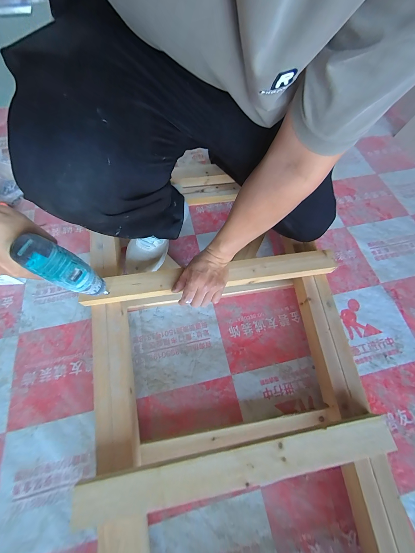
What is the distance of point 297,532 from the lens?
0.409m

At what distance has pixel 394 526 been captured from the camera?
1.172ft

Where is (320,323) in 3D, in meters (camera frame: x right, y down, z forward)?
(0.257, 0.106, 0.488)

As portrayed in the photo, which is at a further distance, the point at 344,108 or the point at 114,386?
the point at 114,386

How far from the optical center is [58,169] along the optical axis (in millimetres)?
181

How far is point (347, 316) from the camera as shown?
578 mm

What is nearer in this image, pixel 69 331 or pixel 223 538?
pixel 223 538

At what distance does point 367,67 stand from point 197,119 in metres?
0.212

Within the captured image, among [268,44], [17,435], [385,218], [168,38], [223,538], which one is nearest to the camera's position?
[268,44]

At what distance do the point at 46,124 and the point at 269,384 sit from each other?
57.3cm

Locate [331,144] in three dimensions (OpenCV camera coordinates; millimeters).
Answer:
(134, -144, 233)

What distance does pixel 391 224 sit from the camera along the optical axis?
701mm

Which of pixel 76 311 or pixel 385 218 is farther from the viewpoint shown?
pixel 385 218

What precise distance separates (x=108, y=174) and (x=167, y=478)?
1.455ft

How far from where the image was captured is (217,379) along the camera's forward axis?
1.666ft

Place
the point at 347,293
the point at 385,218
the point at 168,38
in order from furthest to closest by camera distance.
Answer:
the point at 385,218
the point at 347,293
the point at 168,38

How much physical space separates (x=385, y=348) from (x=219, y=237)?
518 mm

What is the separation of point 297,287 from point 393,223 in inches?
17.93

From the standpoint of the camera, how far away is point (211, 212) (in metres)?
0.715

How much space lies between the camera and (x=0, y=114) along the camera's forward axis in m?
0.918

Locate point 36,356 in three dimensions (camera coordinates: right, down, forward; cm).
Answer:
(-40.9, 19.2, 51.3)

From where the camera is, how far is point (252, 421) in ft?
1.535

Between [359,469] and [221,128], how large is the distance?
63.9 cm
